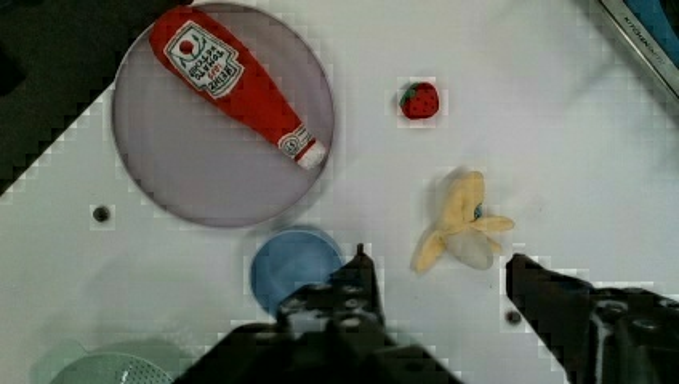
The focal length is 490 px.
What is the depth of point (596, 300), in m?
0.128
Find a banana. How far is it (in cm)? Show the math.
Position in the image: (463, 223)
Edge pixels: (437, 216), (501, 250)
Apparent span = √((501 - 437)² + (250 - 216)²) = 72 px
Real span ≈ 8.3 cm
Distance from the camera = focal length × real span / apparent span = 490 × 8.3 / 72 = 56.5 cm
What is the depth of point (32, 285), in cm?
56.3
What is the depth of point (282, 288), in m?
0.533
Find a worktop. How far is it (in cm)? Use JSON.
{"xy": [561, 144], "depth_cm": 57.8}
